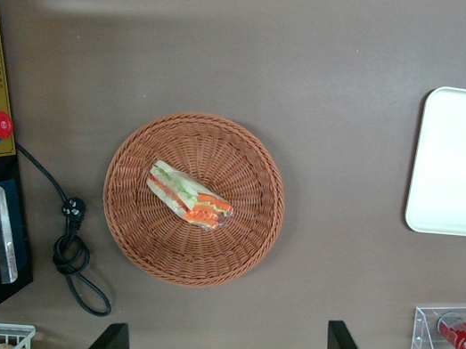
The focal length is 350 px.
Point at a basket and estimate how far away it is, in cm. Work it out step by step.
Pixel: (208, 147)
Edges: (103, 199), (282, 199)
Size in the image = 282 - 103 = 179 px
Actual size: about 29.2 cm
Depth = focal length * actual size / size in the image = 350 * 29.2 / 179 = 57.1 cm
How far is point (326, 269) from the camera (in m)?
0.65
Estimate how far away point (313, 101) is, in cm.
60.3
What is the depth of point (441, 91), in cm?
61.0
